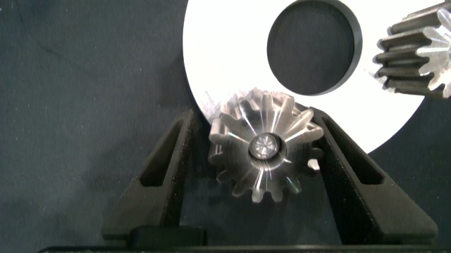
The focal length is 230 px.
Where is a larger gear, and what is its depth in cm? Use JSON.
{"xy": [264, 152], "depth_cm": 10.0}
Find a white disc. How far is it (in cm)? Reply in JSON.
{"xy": [225, 57], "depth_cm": 11.7}
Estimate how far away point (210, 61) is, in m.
0.117
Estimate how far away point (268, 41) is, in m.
0.125
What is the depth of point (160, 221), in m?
0.066
